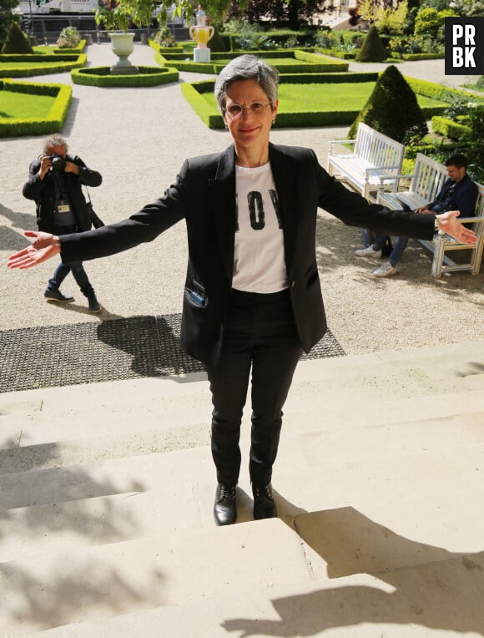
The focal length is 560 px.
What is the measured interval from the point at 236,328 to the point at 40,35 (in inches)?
2089

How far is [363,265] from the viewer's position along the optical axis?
23.1ft

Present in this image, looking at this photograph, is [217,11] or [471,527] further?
[217,11]

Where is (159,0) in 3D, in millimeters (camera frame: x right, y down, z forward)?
(-1450, -5614, 9961)

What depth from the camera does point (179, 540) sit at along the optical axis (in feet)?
7.04

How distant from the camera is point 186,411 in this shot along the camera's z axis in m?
3.99

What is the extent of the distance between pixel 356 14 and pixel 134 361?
4881cm

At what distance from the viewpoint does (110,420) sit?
3.93 meters

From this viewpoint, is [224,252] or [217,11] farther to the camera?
[217,11]

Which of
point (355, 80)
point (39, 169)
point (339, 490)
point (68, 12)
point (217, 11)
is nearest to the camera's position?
point (339, 490)

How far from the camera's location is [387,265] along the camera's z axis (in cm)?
670

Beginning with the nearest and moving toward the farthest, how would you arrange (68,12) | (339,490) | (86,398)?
(339,490)
(86,398)
(68,12)

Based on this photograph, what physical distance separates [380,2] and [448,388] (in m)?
45.1

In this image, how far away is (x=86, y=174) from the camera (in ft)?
17.4

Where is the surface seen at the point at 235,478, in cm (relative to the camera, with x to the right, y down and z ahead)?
(-3, 79, 278)

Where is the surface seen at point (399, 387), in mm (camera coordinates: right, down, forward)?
(1176, 515, 4223)

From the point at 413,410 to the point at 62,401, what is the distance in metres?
2.59

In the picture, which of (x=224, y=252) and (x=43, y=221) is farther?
(x=43, y=221)

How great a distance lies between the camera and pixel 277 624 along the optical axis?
1705mm

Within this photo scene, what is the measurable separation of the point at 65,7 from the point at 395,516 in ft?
208

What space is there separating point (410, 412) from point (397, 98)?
342 inches

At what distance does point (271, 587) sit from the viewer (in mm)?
1926

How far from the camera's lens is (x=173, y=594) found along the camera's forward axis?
1951mm
